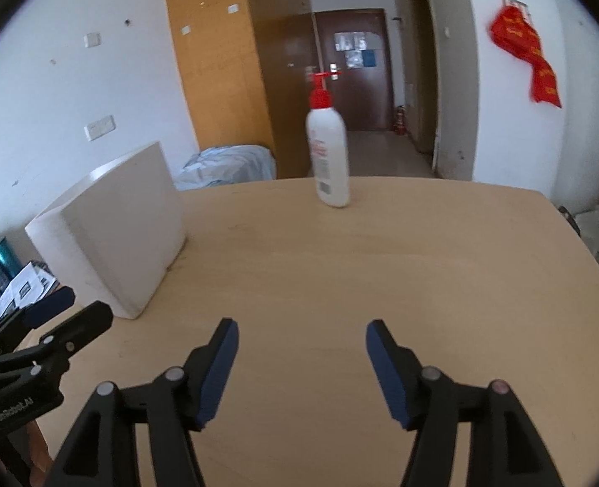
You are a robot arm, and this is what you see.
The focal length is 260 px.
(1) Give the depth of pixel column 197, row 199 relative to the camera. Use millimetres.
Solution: 507 mm
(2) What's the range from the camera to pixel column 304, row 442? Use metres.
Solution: 0.138 m
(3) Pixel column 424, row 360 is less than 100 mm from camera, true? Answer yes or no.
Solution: no
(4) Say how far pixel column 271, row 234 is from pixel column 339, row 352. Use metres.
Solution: 0.200 m
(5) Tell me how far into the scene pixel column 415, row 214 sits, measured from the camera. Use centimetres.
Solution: 33.9 cm
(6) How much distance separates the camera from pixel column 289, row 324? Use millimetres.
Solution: 228 mm
